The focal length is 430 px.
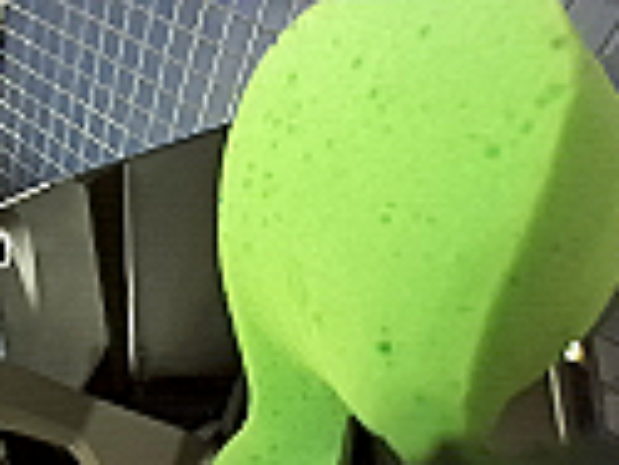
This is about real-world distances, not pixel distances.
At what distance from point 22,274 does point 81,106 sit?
1.514ft

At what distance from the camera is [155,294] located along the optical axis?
0.448m

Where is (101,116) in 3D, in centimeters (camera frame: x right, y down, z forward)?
(-39.6, -22.2, 82.9)

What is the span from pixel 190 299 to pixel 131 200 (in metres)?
0.133

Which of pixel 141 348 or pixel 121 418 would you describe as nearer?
pixel 121 418

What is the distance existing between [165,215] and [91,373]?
7.48 inches

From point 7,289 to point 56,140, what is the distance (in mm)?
487

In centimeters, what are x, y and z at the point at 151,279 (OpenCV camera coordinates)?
(-16.5, 4.9, 45.2)

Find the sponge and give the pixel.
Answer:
[433, 225]

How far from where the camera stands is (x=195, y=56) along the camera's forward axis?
69.8 centimetres

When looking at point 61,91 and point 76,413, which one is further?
point 61,91

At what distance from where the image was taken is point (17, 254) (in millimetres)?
516

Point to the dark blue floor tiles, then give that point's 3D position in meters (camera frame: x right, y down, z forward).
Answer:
(91, 81), at (-0.412, -0.286, 0.823)

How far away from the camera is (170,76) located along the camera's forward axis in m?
0.730

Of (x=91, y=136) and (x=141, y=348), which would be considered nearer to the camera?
(x=141, y=348)

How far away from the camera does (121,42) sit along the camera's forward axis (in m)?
0.765

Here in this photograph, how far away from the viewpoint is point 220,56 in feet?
2.214

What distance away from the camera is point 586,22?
0.436 metres

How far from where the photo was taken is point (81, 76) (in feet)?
2.731
